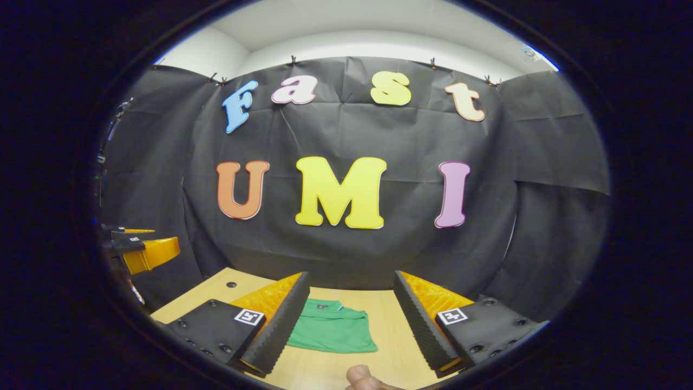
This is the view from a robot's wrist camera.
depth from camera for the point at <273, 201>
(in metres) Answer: Depth: 0.686 m.
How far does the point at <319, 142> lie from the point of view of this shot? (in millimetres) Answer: Roughly 681 mm from the viewpoint.
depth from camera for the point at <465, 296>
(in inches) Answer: Close to 25.7 in.
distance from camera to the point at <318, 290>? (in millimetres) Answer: Depth: 692 mm.
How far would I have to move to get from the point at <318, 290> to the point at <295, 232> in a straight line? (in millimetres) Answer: It's about 329 mm.
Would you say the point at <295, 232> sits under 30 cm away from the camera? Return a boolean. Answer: False
